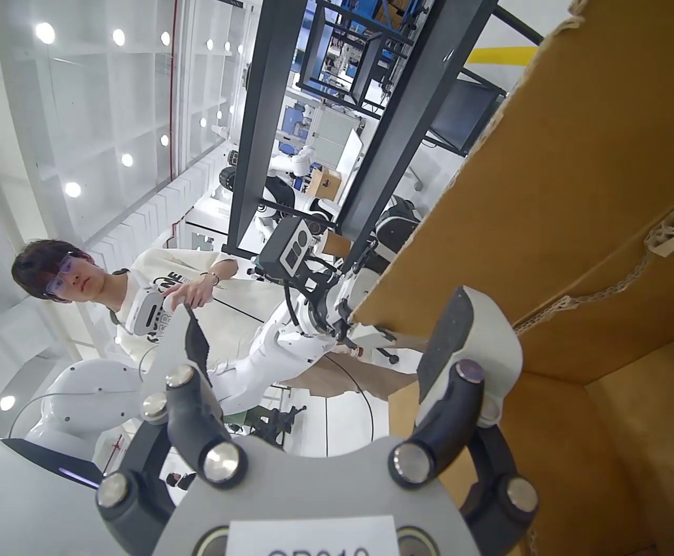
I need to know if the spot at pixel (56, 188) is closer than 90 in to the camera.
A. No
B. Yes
A
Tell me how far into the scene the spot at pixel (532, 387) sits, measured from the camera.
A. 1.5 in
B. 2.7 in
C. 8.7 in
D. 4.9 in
C
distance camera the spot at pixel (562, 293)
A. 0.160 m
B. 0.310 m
A
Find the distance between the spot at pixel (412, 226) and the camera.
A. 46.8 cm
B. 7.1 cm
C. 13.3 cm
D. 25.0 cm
D
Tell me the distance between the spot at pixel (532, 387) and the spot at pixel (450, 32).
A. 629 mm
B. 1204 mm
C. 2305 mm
A
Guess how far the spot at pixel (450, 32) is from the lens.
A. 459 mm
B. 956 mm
A
